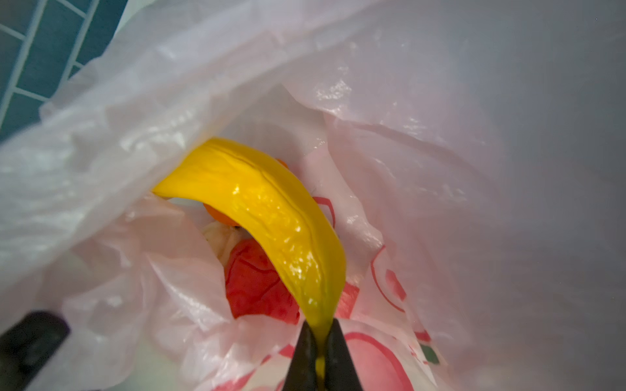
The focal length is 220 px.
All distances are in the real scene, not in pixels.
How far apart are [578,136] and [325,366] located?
0.212 m

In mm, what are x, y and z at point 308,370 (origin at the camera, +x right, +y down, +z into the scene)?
(-3, 47, 66)

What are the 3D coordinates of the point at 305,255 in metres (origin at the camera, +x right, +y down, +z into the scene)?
(-0.005, 0.019, 0.085)

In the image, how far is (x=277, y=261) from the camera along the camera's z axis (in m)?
0.086

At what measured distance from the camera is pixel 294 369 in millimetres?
67

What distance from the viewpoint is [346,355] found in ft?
0.237

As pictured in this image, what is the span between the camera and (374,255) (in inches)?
7.29

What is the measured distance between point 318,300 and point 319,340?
13 millimetres

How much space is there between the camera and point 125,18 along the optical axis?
0.310m

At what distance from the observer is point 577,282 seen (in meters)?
0.146

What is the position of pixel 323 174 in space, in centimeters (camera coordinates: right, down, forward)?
(0.5, -2.4, 19.6)

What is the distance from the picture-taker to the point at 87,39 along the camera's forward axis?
0.326 meters

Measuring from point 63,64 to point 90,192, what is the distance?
46.3cm

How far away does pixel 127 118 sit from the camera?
0.151 ft

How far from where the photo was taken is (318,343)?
80 millimetres

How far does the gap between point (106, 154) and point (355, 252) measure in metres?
0.170
